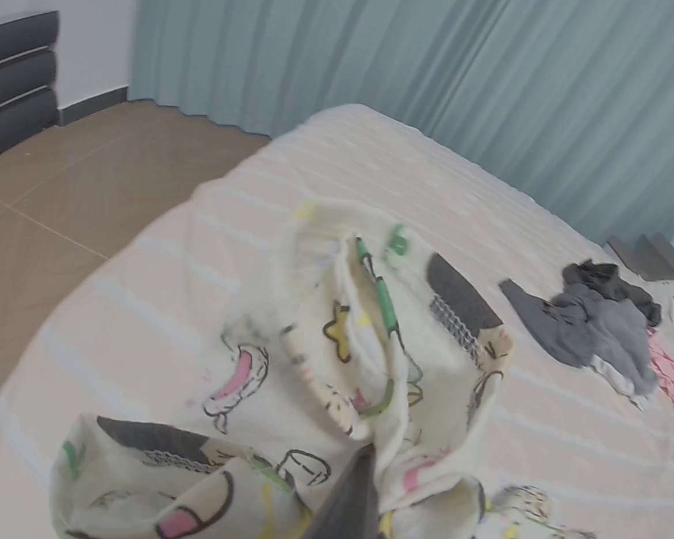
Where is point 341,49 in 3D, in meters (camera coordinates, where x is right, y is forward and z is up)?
(-0.012, 1.189, 0.995)

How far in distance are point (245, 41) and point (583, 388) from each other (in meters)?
1.792

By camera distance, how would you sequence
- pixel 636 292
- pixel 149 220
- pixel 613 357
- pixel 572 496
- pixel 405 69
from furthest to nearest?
pixel 405 69
pixel 149 220
pixel 636 292
pixel 613 357
pixel 572 496

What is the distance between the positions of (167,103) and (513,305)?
1.975m

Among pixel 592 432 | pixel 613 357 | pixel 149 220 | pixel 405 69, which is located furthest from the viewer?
pixel 405 69

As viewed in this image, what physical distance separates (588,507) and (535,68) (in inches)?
59.60

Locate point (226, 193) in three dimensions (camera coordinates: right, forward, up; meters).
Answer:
(-0.163, 0.428, 0.112)

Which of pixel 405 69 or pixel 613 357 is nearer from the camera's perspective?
pixel 613 357

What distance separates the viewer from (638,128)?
0.938 meters

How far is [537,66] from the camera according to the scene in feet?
3.184

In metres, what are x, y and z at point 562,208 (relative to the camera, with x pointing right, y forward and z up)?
(1.200, 1.323, 0.360)

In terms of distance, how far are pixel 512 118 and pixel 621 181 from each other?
73.4 centimetres

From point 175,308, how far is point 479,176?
1033mm

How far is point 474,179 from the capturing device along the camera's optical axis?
918 mm

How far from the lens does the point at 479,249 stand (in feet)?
1.811

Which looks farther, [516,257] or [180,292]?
[516,257]

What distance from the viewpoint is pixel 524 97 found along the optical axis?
107.1 centimetres

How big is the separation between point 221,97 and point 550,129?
5.452 feet

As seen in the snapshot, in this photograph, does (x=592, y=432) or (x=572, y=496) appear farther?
(x=592, y=432)

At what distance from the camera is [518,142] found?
1199mm

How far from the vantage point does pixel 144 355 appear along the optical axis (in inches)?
9.01

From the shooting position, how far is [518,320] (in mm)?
432

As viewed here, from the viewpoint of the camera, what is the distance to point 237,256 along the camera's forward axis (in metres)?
0.343
